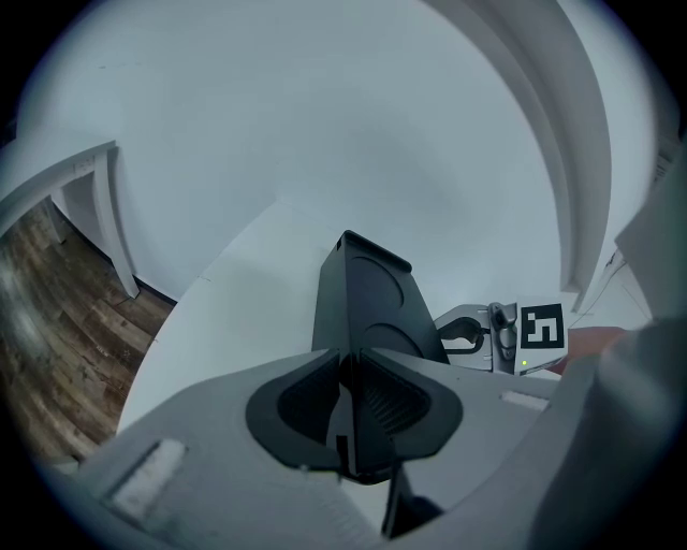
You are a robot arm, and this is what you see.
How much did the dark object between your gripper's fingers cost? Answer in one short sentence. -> I can't tell its price from a photo.
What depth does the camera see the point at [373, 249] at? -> 227mm
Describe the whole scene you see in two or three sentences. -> Through a round wide-angle view, my gripper's fingers are at a dark, boxy object over a white surface. To the right, another gripper-like device carries a black-and-white square marker, with part of a person's hand or arm beside it. A white wall fills the background, and a wood-look floor and a white table-like piece show on the left.
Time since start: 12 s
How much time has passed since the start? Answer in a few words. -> 12 seconds
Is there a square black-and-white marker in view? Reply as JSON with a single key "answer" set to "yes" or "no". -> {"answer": "yes"}
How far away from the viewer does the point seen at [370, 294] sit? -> 156mm
